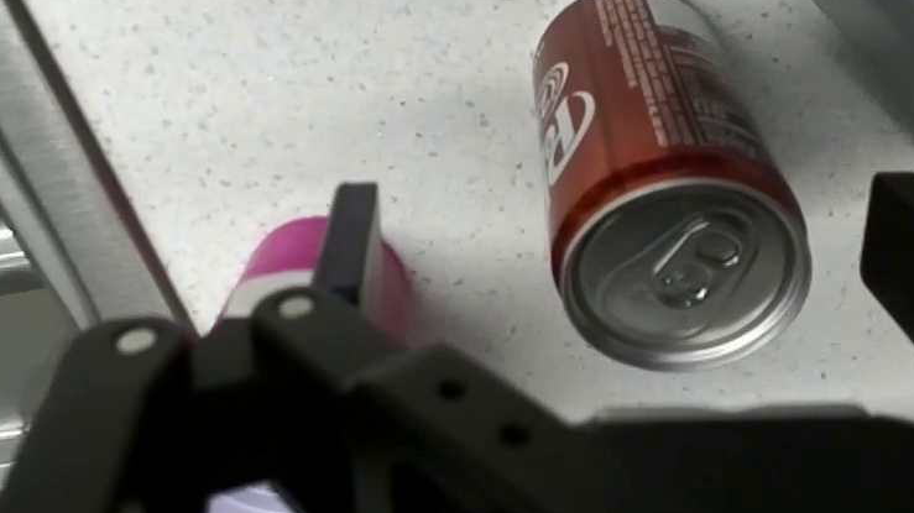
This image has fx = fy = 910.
The width of the brown dr pepper can is 51 mm.
In this image, the depth of the brown dr pepper can is roughly 182 mm.
